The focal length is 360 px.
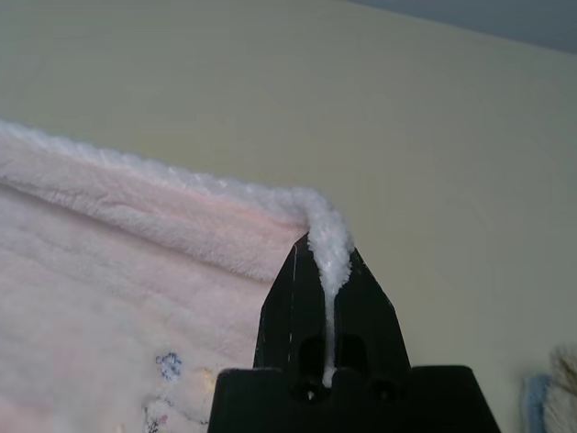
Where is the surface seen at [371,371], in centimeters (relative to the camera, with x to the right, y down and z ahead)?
(1.7, 3.1, 7.3)

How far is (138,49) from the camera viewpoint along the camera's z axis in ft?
1.61

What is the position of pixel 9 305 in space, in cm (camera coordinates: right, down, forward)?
(-14.8, 4.7, 18.7)

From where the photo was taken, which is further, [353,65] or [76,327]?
[353,65]

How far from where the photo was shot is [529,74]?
23.54 inches

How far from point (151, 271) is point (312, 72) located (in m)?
0.41

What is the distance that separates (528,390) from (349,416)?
0.17 metres

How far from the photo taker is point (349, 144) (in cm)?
37.2

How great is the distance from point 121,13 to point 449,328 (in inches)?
26.67

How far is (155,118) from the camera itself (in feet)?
1.18

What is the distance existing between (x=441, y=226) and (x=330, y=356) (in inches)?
9.42

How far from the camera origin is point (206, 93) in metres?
0.42

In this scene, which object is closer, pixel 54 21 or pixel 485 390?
pixel 485 390

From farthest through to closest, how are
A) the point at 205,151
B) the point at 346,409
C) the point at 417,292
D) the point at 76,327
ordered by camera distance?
the point at 205,151 > the point at 417,292 > the point at 76,327 > the point at 346,409

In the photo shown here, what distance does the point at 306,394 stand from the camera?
68mm

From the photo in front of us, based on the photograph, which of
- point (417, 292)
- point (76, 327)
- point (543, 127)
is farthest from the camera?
point (543, 127)

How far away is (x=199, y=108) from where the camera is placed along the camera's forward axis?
0.39 m

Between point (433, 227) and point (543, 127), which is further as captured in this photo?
point (543, 127)

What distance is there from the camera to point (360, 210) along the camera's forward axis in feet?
0.97

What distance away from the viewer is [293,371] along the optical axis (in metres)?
0.07

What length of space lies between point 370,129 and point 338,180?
4.38 inches

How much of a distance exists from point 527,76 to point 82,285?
0.70 metres

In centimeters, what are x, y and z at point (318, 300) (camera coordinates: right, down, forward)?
(0.8, 2.2, 9.3)
